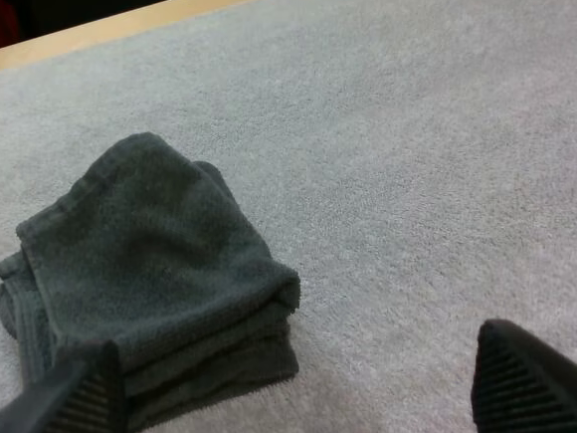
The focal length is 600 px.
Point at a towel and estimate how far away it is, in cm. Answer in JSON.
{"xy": [146, 261], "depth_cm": 35.1}
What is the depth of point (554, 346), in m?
0.340
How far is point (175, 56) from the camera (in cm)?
59.7
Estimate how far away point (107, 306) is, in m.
0.341
